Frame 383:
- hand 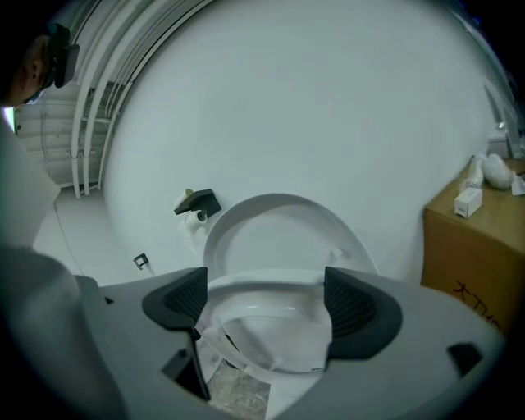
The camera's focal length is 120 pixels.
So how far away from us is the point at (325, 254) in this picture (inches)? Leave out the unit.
8.3
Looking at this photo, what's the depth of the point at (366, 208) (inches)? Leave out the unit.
13.3
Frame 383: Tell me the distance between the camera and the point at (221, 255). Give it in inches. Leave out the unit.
11.0
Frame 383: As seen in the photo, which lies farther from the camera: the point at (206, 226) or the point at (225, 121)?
point at (206, 226)
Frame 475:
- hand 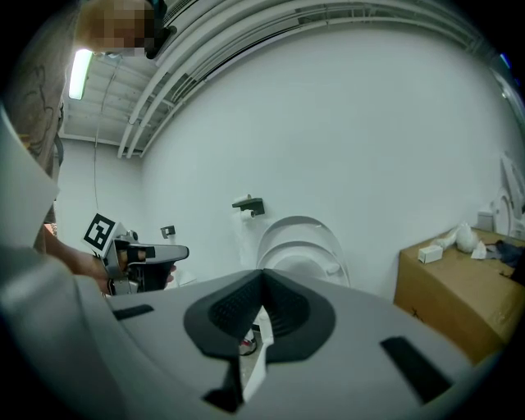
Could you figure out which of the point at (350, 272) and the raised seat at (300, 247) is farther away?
point at (350, 272)
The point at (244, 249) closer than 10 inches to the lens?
No
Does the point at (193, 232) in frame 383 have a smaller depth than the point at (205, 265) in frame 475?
Yes
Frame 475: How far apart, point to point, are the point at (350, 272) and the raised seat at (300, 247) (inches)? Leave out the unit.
17.8
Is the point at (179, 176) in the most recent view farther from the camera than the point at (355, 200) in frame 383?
Yes
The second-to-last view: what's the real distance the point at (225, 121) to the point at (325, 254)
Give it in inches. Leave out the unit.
21.1
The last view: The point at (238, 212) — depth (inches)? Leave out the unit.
27.9
